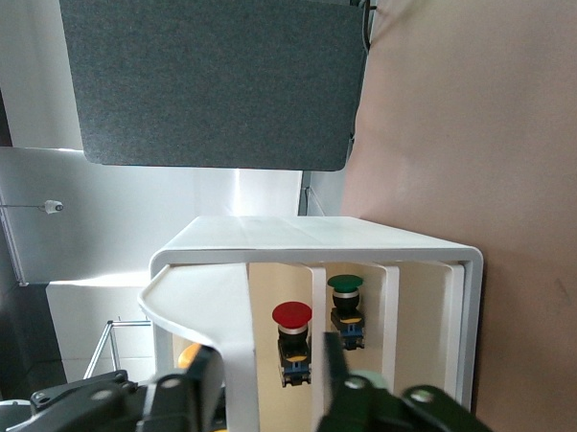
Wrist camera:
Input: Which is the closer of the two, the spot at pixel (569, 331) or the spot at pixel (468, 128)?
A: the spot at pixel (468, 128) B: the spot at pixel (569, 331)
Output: B
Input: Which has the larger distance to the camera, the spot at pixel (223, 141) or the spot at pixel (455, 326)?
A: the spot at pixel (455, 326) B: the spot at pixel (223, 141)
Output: B
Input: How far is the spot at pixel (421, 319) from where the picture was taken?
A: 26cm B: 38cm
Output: B
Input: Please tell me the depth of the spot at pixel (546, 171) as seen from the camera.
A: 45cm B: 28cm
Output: B
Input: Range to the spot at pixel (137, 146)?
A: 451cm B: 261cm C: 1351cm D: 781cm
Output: B
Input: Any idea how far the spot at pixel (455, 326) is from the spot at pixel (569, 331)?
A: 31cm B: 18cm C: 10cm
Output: C
